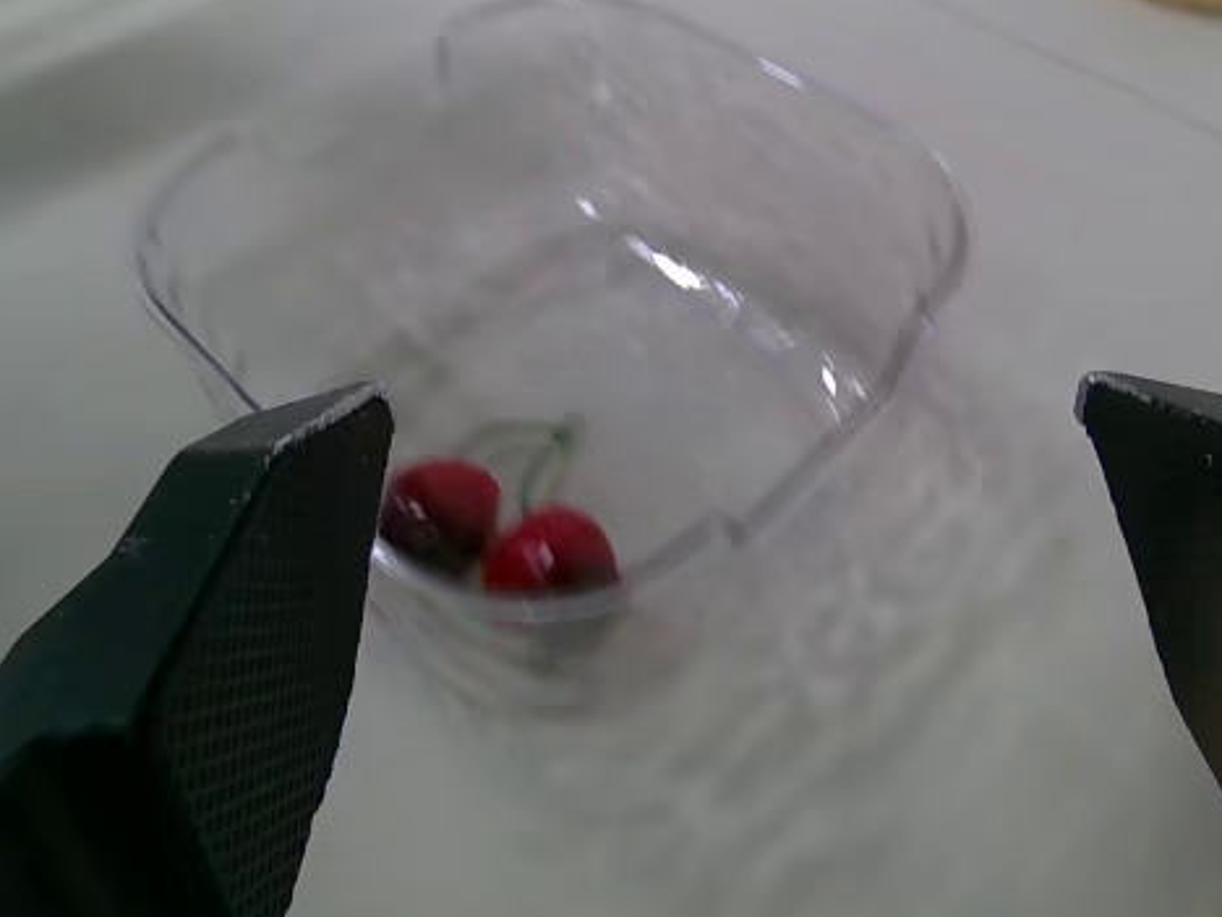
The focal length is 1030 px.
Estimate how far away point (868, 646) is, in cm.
22.9
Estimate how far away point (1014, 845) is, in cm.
20.1
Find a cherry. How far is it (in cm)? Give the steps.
Pixel: (442, 505)
Opposite edges: (417, 558), (466, 459)
Apparent size = sqrt((466 - 417)^2 + (558 - 459)^2) = 110 px
True size: about 2.4 cm
Distance from the camera = focal length * true size / apparent size = 1030 * 2.4 / 110 = 22.5 cm
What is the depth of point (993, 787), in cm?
20.8
